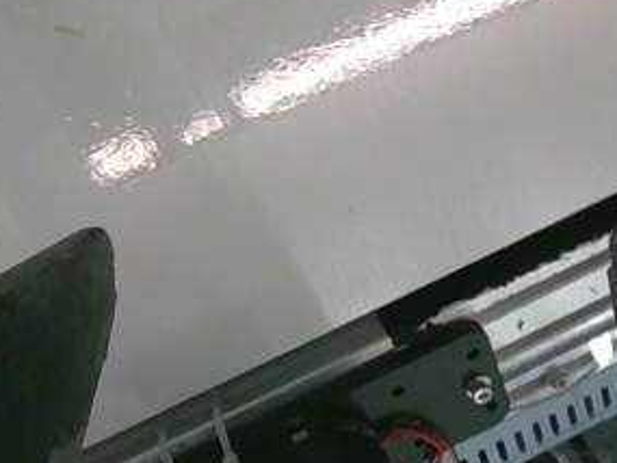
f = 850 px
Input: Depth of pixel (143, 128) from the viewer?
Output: Its depth is about 31.4 centimeters.
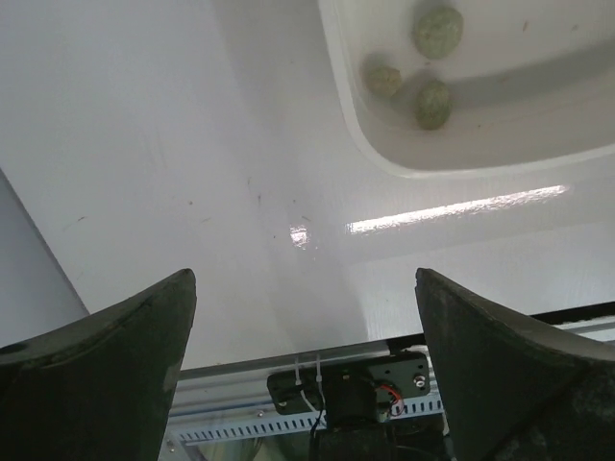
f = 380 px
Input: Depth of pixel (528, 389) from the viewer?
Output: Its depth is about 7.4 centimeters.
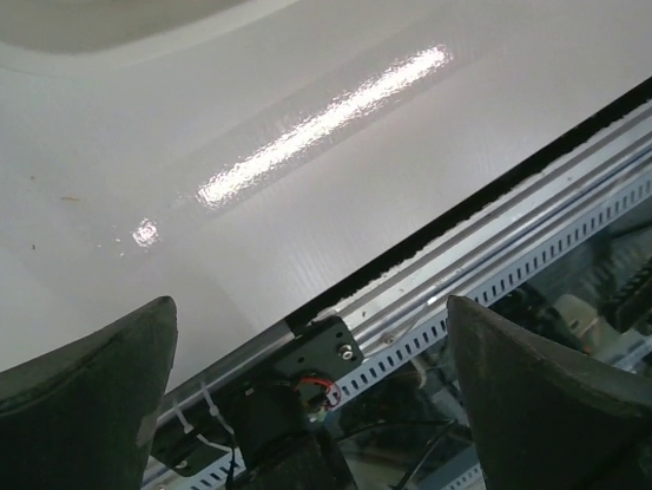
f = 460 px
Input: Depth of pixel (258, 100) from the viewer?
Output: Its depth is about 28.1 centimeters.
